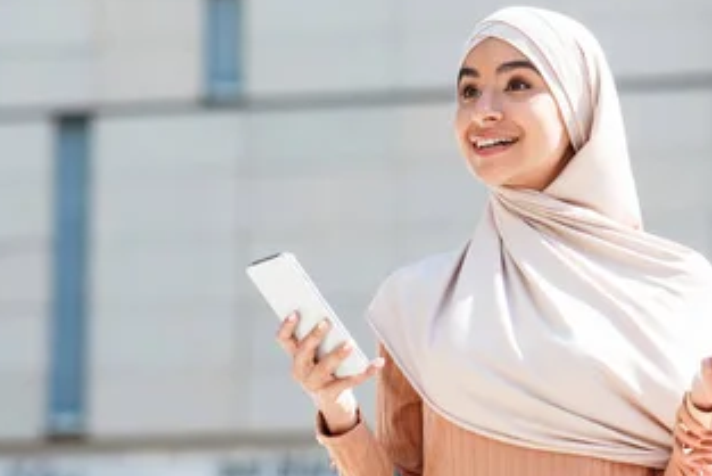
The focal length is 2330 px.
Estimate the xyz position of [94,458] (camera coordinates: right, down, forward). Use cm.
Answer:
(-249, 210, 2231)

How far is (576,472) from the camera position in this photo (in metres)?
3.46

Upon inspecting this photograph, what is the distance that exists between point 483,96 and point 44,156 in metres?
18.8

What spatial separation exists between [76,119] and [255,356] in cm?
282

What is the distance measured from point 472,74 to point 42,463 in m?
19.2

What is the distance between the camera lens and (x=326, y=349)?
3365mm

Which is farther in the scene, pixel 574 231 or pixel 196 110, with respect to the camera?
pixel 196 110

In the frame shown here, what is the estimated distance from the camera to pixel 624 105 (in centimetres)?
2066

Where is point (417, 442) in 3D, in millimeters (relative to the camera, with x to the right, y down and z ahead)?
(99, 330, 3753)

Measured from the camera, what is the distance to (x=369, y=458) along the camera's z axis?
11.9 ft

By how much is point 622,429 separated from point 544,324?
0.19 metres

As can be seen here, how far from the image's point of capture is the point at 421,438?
376 cm

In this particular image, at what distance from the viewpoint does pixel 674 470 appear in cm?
338

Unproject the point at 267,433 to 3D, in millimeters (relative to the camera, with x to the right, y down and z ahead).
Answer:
(-828, 1828, 21820)

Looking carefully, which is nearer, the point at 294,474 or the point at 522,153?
the point at 522,153

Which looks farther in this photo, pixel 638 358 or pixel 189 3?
pixel 189 3

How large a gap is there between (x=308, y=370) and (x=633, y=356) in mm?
482

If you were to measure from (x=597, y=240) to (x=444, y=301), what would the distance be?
253mm

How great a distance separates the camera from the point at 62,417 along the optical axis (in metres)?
22.1

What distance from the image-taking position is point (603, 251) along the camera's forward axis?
140 inches

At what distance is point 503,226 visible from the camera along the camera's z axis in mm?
3614
